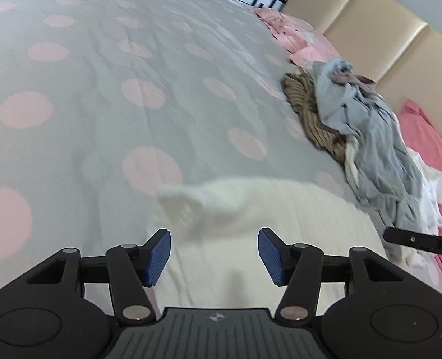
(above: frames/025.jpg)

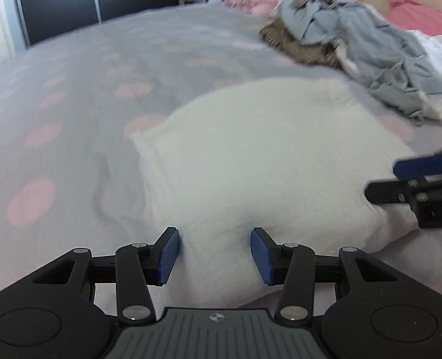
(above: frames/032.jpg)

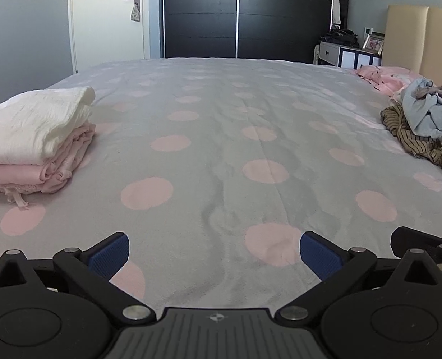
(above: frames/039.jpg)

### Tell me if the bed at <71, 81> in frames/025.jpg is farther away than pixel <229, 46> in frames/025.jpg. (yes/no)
no

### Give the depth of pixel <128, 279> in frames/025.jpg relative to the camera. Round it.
Close to 8cm.

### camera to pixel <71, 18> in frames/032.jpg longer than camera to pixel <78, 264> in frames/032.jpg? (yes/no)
yes

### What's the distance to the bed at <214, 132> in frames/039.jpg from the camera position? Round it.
That's 51cm.

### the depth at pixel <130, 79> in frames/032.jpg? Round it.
47cm, roughly.

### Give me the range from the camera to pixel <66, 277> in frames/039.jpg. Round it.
Looks like 7cm.

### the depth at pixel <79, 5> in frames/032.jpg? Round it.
It's roughly 164cm from the lens.

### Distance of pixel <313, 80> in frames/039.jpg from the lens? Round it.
99cm.

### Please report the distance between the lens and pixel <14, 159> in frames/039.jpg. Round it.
Roughly 28cm.

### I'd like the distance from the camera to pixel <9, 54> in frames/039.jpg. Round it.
The depth is 130cm.

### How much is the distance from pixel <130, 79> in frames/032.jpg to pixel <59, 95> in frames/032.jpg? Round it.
Straight line: 15cm.

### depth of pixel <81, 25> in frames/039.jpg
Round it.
It's 195cm away.

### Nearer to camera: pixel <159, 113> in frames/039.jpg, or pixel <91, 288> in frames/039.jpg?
Pixel <91, 288> in frames/039.jpg is closest.

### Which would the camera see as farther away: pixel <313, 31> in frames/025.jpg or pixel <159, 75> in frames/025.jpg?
Pixel <313, 31> in frames/025.jpg is further away.

